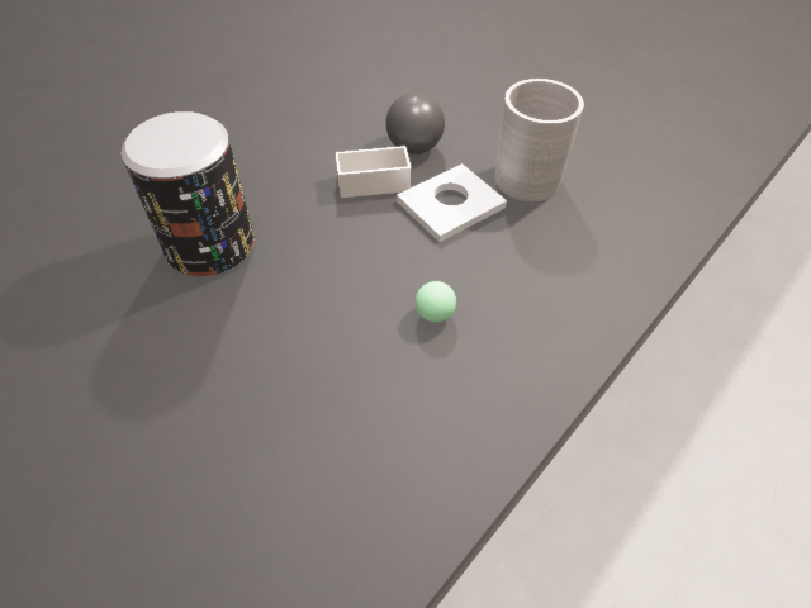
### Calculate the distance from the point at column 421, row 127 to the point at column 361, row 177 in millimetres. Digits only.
74

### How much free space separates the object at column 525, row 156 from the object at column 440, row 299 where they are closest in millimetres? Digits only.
140

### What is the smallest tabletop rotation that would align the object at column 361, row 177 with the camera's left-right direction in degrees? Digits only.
9

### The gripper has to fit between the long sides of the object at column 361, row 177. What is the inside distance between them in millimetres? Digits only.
28

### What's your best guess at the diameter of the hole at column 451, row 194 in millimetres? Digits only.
32

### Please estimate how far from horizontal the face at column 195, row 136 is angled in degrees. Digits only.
0

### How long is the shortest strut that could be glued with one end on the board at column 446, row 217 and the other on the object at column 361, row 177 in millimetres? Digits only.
5

